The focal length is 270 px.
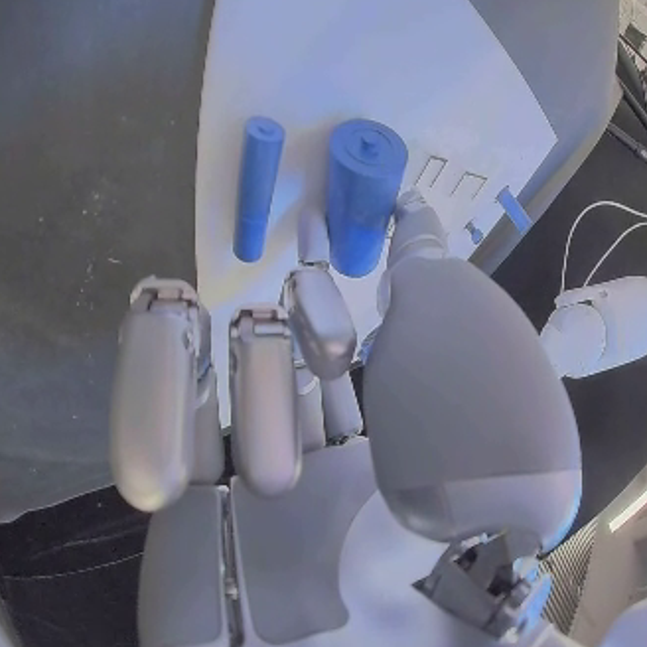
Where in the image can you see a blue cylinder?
(363, 194)

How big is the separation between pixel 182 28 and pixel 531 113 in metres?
0.260

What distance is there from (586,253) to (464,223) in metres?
0.614

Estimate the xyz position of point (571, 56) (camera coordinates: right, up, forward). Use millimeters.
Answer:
(213, 187, 115)

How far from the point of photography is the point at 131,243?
98mm

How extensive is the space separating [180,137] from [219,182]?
0.071ft

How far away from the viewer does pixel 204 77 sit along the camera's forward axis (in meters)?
0.066

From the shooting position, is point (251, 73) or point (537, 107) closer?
point (251, 73)

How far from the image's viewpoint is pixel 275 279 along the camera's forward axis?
0.532 ft

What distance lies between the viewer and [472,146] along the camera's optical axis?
0.155 m

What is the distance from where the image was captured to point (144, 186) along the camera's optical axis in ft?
0.280

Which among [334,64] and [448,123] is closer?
[334,64]

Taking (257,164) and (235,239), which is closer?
(257,164)

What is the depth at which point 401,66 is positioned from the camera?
0.292 ft

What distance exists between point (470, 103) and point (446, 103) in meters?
0.024

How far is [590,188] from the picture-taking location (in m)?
0.427

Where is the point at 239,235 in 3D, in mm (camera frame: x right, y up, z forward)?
(-35, 28, 106)

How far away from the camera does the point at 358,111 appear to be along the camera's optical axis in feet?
0.327
